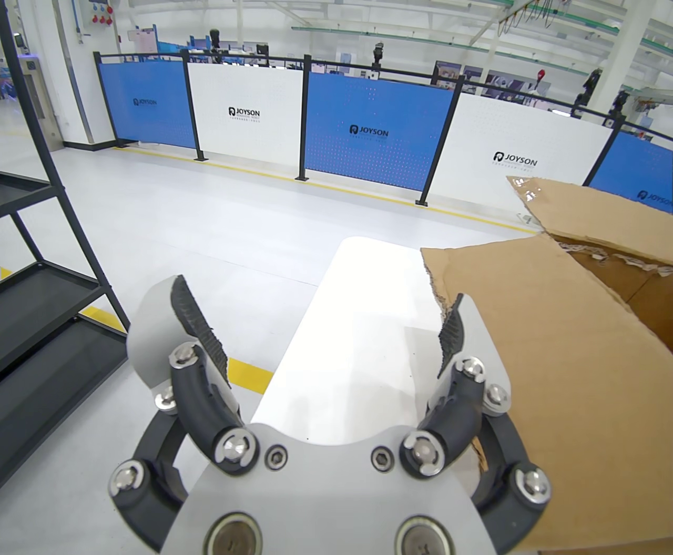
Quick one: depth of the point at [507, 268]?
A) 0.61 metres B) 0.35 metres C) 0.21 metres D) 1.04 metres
C

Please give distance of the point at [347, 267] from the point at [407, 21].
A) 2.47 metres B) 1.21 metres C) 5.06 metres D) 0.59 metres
C

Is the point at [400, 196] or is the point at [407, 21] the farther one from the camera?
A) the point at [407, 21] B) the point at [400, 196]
A

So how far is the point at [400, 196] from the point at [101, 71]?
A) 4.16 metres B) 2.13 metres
A

